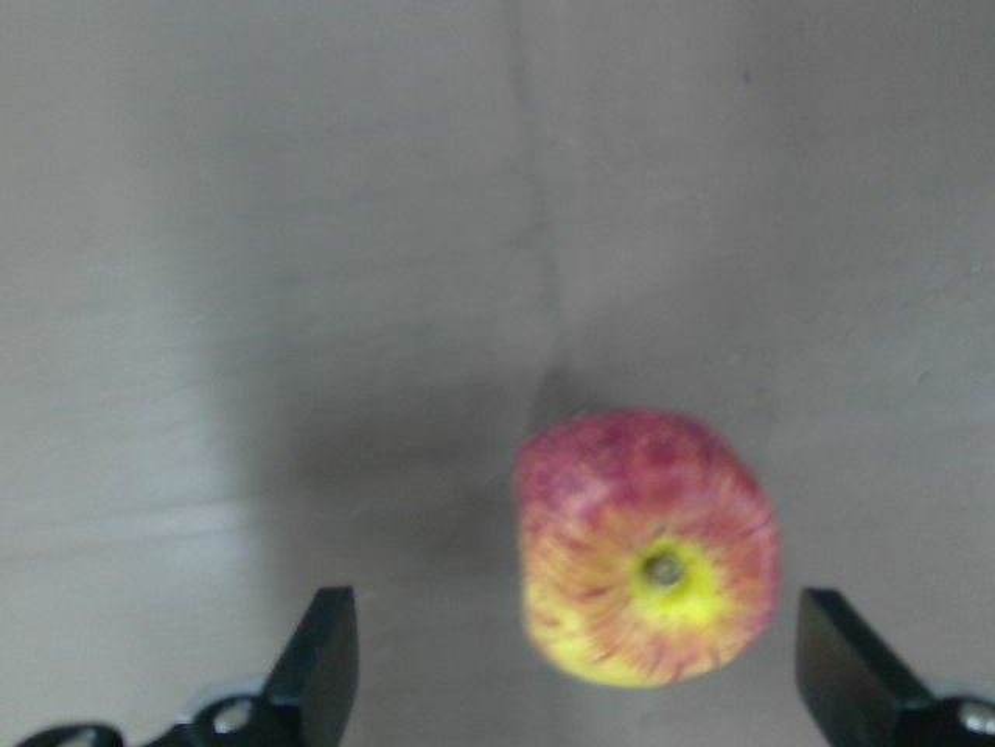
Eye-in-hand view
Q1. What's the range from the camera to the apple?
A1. The depth is 16.0 cm.

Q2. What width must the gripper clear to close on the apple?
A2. Looks like 5.8 cm.

